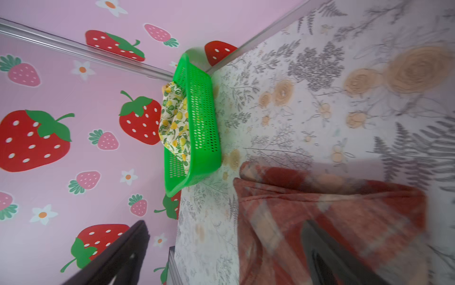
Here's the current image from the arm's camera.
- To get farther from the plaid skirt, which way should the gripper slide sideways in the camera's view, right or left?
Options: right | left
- left
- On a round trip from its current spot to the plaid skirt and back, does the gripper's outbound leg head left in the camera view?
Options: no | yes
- no
